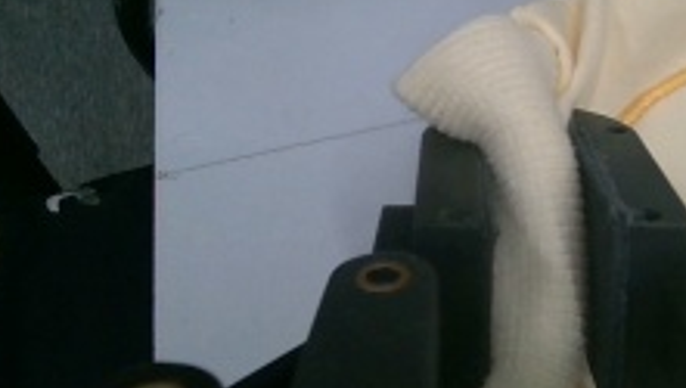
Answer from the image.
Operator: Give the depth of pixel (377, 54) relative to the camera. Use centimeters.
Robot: Somewhere near 17 cm.
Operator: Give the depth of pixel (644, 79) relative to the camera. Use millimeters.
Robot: Close to 131 mm.
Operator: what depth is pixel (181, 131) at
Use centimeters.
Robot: Around 17 cm.
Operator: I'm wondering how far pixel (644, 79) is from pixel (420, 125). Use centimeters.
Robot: Estimated: 5 cm.
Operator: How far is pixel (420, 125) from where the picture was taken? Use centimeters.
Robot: Roughly 16 cm.
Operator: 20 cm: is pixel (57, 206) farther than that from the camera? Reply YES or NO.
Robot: YES
